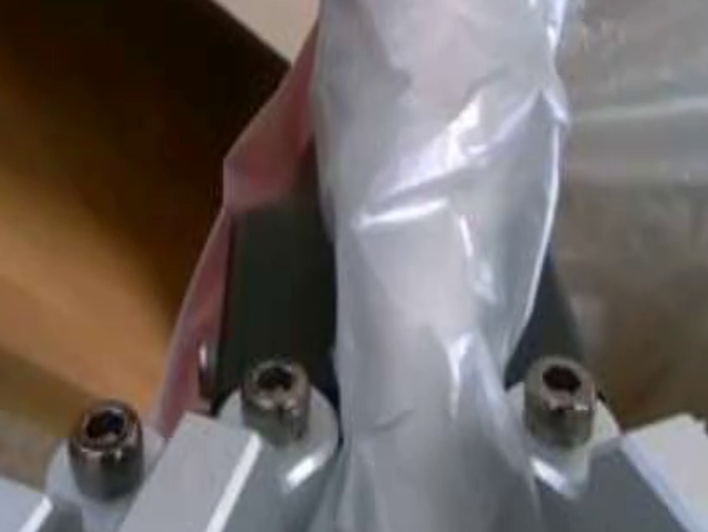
<question>If I drew a straight line from the point at (35, 102) to the point at (192, 152), how long would it be, in cm? Don't use digits.</question>
<answer>Twelve centimetres.</answer>
<question>How far is the point at (103, 74) from me, looking through this camera, in cm? Don't use digits.</question>
<answer>Fifty-five centimetres.</answer>
<question>Along the viewing direction, how far away is the point at (21, 278), in cm? Don't use digits.</question>
<answer>Forty-five centimetres.</answer>
